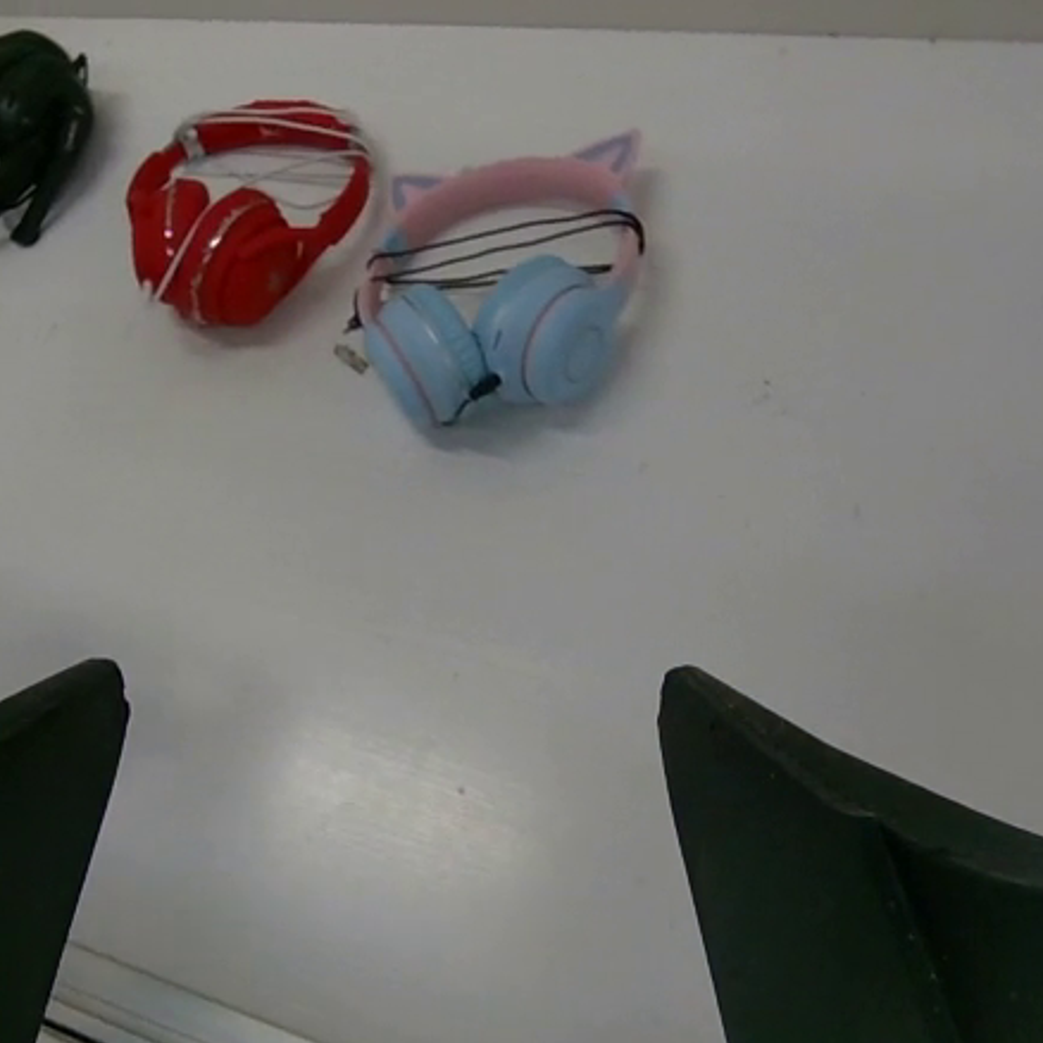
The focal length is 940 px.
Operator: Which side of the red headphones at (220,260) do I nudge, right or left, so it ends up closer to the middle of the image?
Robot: left
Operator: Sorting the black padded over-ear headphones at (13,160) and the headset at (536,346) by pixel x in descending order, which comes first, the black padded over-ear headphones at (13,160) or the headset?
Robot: the headset
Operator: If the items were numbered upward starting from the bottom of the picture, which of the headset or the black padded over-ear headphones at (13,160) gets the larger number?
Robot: the black padded over-ear headphones
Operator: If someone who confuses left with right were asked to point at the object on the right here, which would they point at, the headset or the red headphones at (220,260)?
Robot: the red headphones
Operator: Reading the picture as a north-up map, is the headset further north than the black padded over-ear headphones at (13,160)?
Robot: no
